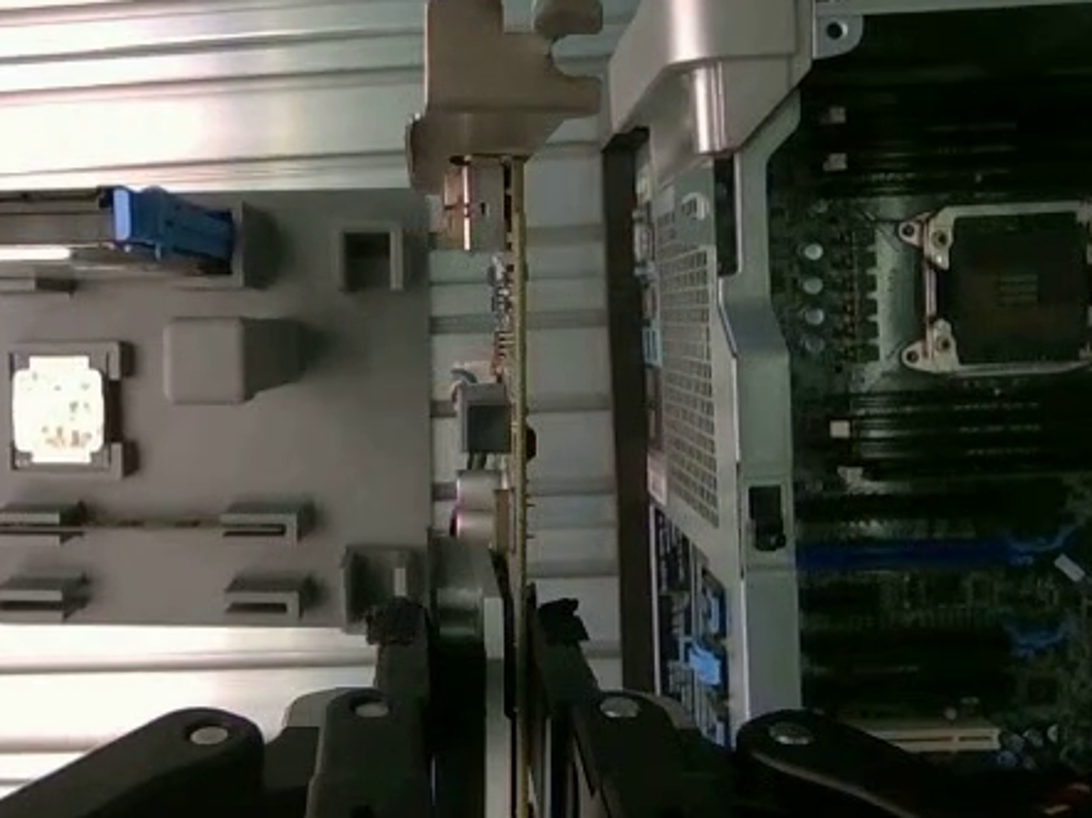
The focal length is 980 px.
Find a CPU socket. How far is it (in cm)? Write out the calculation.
Location: (1021, 275)
Edge pixels: (1008, 206), (1015, 371)
Apparent span = sqrt((1015 - 1008)**2 + (371 - 206)**2) = 165 px
True span ~ 7.4 cm
Distance from the camera = focal length * true span / apparent span = 980 * 7.4 / 165 = 44.0 cm
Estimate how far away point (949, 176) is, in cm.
43.1
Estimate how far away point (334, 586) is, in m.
0.463
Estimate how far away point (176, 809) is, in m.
0.091
